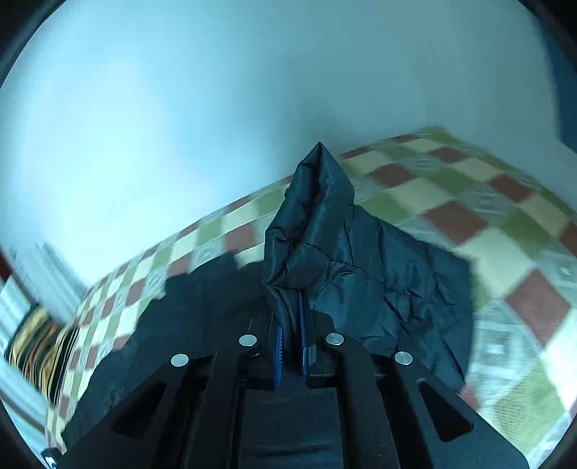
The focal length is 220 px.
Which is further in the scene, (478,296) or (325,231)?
(478,296)

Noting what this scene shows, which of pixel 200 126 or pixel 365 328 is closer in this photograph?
pixel 365 328

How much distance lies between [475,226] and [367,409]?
1.237ft

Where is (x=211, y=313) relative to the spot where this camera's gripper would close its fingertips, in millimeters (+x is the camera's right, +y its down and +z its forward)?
(-140, 88, 223)

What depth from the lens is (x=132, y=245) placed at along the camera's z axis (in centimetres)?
75.1

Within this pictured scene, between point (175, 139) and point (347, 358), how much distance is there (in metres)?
0.73

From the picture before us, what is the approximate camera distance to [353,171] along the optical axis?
544 millimetres

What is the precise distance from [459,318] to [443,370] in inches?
2.60

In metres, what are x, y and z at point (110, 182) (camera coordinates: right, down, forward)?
(-0.674, -0.219, 0.596)

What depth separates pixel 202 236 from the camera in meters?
0.61

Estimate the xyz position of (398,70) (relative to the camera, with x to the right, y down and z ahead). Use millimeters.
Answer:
(363, -579, 514)

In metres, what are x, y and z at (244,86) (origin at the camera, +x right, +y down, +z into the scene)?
(-0.137, -0.454, 0.521)

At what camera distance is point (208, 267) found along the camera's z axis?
0.44 m

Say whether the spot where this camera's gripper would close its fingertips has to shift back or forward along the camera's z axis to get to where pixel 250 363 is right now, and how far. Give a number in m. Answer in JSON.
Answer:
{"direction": "back", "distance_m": 0.061}

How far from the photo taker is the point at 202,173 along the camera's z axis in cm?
65.1

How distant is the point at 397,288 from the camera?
239 millimetres

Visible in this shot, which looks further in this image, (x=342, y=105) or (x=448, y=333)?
(x=342, y=105)

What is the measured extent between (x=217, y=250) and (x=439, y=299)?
0.47 m

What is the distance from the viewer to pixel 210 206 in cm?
71.7

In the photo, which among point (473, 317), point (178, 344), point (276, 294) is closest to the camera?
point (276, 294)

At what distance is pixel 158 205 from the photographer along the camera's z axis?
0.68m

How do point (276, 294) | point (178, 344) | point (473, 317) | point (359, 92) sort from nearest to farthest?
1. point (276, 294)
2. point (473, 317)
3. point (178, 344)
4. point (359, 92)

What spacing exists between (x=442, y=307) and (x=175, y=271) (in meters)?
0.58

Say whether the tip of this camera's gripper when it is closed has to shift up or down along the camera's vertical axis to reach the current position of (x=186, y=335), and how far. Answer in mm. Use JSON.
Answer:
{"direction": "down", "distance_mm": 129}

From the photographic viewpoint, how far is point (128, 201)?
2.140 feet

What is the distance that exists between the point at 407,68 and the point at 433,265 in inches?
28.05

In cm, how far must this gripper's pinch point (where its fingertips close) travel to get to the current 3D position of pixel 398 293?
16.5
